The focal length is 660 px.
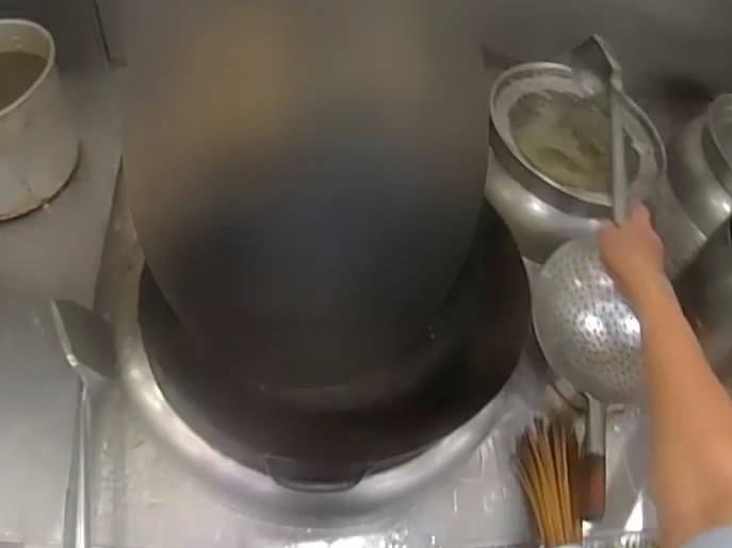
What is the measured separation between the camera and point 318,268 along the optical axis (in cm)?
92.1

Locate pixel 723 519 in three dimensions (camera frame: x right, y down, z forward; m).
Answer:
(0.265, 0.166, 0.397)

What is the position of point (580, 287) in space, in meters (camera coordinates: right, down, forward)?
(0.341, 0.017, 0.997)

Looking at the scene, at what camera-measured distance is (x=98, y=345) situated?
0.863 metres

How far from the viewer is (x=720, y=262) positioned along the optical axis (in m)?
1.017

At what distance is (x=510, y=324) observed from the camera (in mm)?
723

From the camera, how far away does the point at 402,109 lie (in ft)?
3.499

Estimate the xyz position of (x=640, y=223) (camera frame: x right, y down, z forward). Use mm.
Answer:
(297, -58, 661)

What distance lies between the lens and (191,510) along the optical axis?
803 millimetres

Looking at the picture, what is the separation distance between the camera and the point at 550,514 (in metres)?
0.787

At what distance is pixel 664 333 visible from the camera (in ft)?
1.745

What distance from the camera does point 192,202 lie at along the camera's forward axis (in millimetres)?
992
